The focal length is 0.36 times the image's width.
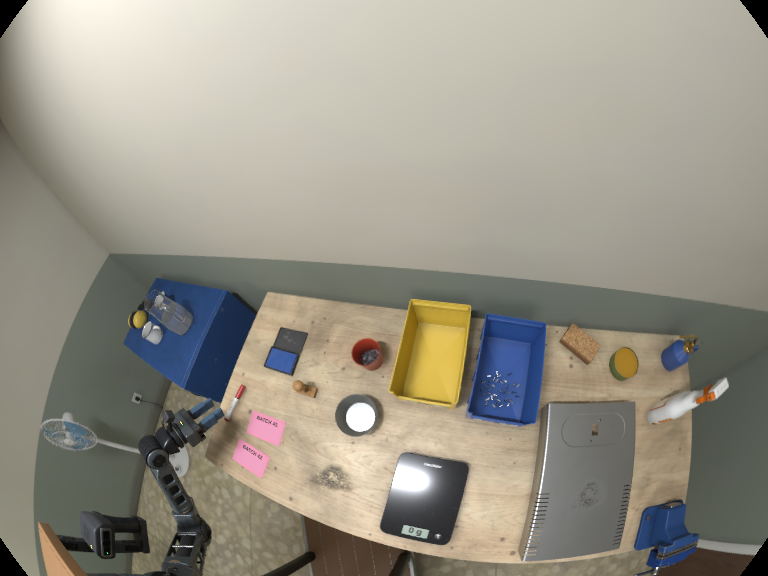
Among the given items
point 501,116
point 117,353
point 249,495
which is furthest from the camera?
point 117,353

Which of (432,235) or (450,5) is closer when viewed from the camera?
(450,5)

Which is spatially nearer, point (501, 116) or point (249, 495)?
point (501, 116)

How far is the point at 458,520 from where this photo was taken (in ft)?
1.524

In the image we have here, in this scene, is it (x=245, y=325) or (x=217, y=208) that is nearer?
(x=217, y=208)

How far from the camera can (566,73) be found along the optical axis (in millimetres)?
203

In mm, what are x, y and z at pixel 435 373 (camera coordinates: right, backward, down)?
(133, -680, 221)

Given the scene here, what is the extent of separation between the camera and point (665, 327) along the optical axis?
1.704 ft

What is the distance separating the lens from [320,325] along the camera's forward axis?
839mm

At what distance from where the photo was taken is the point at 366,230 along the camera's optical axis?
55.6 cm

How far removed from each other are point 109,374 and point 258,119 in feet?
7.699

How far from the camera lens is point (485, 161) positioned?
35.3 cm

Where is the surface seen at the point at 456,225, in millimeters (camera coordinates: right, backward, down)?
(132, -480, -113)

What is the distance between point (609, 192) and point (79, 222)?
255.5cm

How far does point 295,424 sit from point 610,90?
3.104 ft

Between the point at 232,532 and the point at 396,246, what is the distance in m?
2.117

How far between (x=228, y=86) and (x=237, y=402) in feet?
2.742

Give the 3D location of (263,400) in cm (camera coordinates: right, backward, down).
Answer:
(-36.5, -73.5, 34.1)

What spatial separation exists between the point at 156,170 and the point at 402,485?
1006mm

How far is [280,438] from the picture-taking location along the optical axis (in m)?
0.659

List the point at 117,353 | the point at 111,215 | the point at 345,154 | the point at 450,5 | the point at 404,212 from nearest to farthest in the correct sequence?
the point at 450,5
the point at 345,154
the point at 404,212
the point at 111,215
the point at 117,353

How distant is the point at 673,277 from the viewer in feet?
1.229

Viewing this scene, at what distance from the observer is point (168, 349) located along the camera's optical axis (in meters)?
0.932
